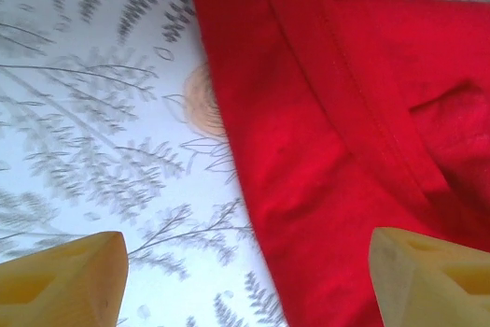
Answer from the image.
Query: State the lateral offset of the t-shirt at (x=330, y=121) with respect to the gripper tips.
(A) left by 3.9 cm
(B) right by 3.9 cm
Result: B
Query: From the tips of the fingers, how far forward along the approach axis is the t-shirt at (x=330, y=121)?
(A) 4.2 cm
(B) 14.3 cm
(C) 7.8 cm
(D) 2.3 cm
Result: C
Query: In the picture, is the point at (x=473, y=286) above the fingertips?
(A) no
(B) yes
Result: A
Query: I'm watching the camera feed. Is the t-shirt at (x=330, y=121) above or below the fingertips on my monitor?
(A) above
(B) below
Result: A
